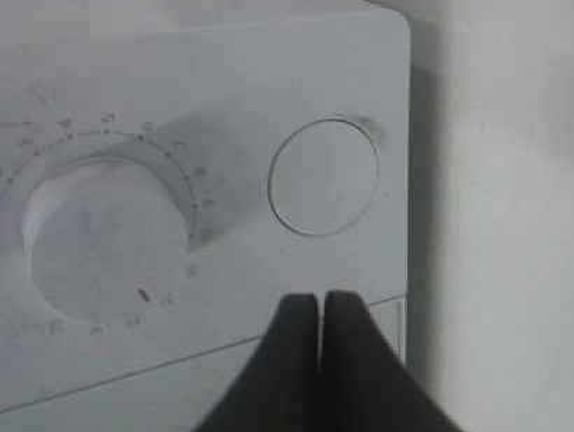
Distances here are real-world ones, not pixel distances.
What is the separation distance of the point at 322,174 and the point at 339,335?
104 millimetres

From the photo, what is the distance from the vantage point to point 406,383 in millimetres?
89

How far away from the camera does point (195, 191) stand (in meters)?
0.19

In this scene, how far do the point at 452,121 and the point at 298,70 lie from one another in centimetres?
5.6

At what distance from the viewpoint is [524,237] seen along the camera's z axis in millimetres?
192

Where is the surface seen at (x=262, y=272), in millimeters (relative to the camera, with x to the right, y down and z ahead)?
(-7, 16, 205)

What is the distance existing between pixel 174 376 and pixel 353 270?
0.06m

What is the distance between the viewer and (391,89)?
199 millimetres

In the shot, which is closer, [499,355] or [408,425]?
[408,425]

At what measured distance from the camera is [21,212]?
171mm

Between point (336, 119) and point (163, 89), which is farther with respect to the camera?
point (336, 119)

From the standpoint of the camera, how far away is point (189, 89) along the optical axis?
17.6cm

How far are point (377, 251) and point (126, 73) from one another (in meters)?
0.10

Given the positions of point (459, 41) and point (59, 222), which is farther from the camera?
point (459, 41)

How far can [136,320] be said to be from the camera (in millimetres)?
195

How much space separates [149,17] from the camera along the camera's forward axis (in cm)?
18.5

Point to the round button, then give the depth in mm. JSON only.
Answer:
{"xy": [324, 176], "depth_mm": 200}

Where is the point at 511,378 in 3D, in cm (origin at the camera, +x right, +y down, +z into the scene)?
(6.7, 4.8, 21.1)
